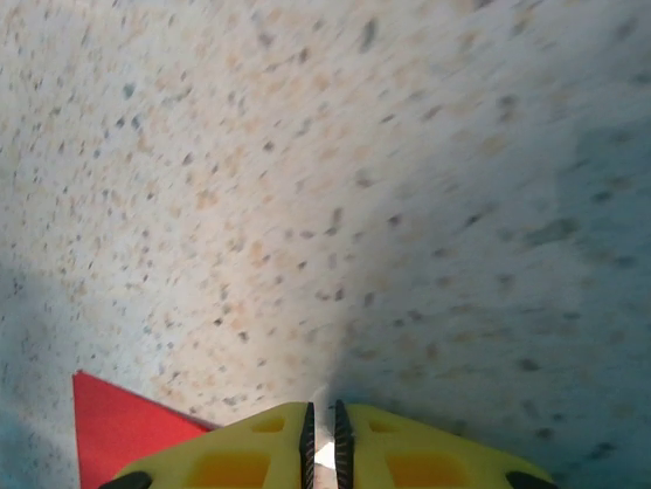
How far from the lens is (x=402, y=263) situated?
84 millimetres

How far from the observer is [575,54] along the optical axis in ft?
0.219

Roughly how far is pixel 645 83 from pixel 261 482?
3.09 inches

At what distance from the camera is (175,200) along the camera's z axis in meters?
0.116

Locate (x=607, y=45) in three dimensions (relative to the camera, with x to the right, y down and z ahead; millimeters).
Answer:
(40, -28, 65)

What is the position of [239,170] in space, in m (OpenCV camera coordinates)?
(-0.020, -0.017, 0.104)

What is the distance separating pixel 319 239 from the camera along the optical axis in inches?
3.68

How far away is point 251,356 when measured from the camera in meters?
0.107

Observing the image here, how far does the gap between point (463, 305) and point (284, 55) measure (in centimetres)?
6.1

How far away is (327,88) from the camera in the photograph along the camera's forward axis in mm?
89

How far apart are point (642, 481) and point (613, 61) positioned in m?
0.061

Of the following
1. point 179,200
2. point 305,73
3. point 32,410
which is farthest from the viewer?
point 32,410

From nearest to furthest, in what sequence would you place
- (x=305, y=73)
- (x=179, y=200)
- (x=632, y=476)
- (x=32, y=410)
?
(x=632, y=476), (x=305, y=73), (x=179, y=200), (x=32, y=410)

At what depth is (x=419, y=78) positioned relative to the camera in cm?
7.9

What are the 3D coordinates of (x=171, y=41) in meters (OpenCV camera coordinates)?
(-0.038, -0.049, 0.111)

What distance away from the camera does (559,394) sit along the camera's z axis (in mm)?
72

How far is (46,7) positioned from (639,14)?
0.513ft

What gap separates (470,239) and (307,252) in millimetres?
33

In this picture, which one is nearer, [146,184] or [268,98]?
[268,98]

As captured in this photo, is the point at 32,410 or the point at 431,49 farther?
the point at 32,410

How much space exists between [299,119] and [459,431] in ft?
0.218

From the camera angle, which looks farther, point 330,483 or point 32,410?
point 32,410

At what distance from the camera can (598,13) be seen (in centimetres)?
6.5
